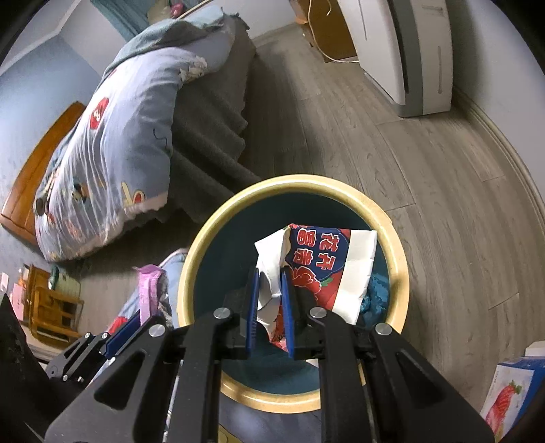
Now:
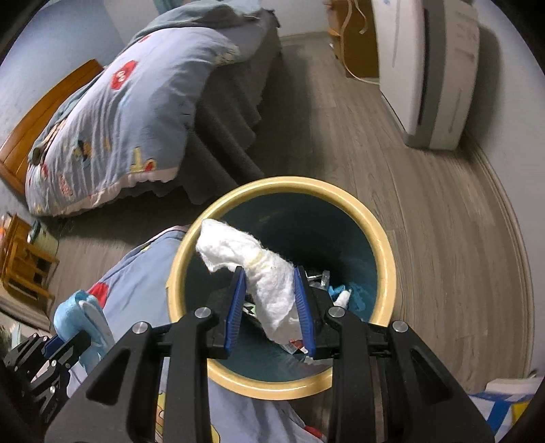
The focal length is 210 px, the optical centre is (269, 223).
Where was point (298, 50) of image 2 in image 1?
[273, 46]
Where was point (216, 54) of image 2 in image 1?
[179, 71]
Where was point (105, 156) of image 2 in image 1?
[101, 194]
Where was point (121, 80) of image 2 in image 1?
[98, 119]
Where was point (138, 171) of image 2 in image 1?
[130, 204]
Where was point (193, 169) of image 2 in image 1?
[188, 188]
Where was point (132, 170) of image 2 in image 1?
[125, 204]
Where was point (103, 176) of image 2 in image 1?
[105, 213]
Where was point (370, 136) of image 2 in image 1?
[361, 115]
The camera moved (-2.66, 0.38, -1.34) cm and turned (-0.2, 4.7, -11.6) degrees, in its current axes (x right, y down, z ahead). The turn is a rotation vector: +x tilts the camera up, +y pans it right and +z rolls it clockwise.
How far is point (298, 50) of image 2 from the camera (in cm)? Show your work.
In image 1: (273, 46)
Lens distortion: too large to triangulate
Depth ≈ 144.8 cm
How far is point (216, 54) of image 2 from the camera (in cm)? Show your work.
In image 1: (179, 71)
Lens distortion: too large to triangulate
Depth ≈ 26.1 cm
